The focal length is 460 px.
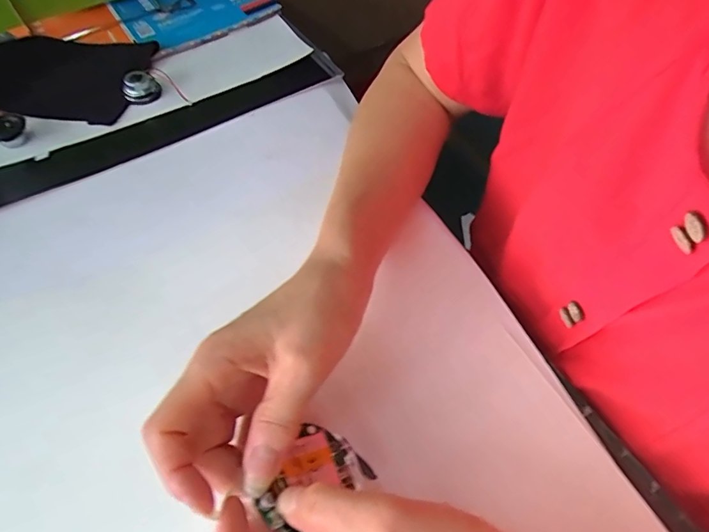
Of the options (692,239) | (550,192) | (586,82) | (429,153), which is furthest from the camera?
(429,153)

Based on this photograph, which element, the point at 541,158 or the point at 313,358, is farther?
the point at 541,158

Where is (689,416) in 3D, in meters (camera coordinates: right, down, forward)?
(0.151, 0.068, 0.208)

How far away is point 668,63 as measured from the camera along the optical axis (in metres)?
0.194

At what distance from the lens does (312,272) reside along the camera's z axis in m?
0.247

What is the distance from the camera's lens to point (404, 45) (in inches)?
15.21

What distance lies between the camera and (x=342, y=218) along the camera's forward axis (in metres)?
0.274

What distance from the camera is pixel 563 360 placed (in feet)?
0.950

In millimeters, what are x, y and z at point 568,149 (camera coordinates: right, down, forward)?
(117, -63, 252)

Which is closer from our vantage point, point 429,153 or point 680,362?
point 680,362

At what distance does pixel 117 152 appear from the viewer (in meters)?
0.427

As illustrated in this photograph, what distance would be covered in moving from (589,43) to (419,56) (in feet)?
0.546

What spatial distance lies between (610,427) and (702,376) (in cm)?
8.0

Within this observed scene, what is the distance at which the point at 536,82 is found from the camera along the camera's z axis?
0.279 metres

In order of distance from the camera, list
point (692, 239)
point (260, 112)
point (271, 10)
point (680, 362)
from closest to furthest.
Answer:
point (692, 239) < point (680, 362) < point (260, 112) < point (271, 10)

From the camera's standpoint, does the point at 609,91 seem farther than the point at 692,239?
Yes

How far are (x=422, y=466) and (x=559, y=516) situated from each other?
0.075 meters

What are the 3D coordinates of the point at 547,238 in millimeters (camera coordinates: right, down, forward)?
(117, -16, 279)

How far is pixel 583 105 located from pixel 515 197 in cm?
8.1

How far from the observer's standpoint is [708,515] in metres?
0.264

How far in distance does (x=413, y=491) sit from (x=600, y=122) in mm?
219

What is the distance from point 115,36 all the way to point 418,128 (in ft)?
1.516

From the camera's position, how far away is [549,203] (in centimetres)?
27.2
